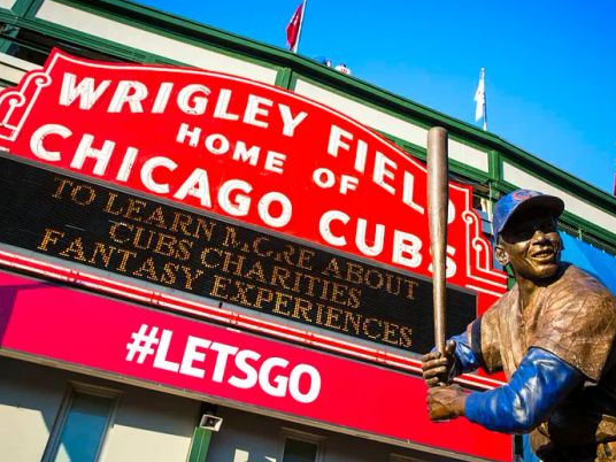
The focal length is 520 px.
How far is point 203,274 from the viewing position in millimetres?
6481

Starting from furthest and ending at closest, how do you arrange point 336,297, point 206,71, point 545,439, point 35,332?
point 206,71 → point 336,297 → point 35,332 → point 545,439

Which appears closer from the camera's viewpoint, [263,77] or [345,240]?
[345,240]

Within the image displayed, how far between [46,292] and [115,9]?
22.0ft

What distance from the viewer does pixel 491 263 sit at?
8524 mm

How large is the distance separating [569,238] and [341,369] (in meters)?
7.10

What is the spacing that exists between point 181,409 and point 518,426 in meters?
5.74

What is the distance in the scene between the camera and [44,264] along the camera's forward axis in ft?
20.1

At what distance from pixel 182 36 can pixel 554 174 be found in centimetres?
895

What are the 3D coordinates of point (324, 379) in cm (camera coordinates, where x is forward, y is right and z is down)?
(649, 21, 185)

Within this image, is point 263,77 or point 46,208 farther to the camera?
point 263,77

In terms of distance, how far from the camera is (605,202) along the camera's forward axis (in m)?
13.1

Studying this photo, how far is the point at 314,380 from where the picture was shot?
21.1 ft

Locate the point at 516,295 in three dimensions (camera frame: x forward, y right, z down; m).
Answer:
(2.57, 1.04, 0.32)

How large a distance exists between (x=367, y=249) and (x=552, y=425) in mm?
5726

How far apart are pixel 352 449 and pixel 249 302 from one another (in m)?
2.64

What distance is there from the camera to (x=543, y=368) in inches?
71.3

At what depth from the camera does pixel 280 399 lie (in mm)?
6206

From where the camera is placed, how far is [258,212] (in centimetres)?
744

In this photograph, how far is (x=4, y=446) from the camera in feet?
19.6

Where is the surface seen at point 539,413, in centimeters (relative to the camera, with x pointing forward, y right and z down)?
(177, 80, 63)

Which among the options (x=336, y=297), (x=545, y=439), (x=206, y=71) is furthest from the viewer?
(x=206, y=71)

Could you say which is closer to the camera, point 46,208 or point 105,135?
point 46,208
